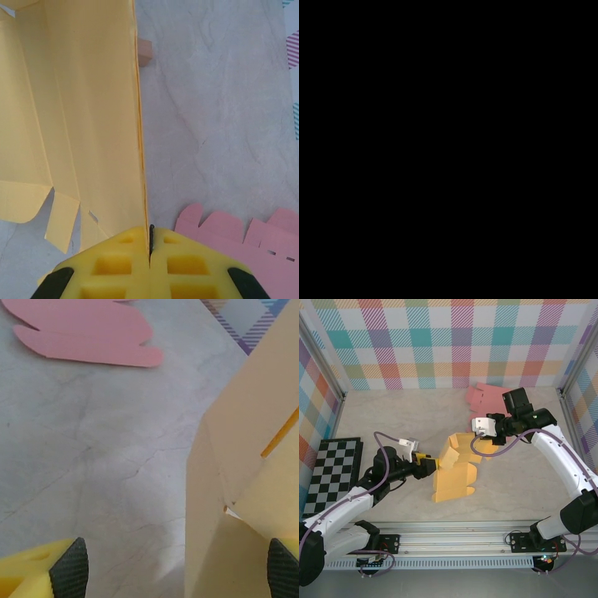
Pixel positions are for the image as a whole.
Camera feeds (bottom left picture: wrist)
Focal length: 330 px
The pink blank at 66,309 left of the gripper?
Yes.
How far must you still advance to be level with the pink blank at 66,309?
Around 0.386 m forward.
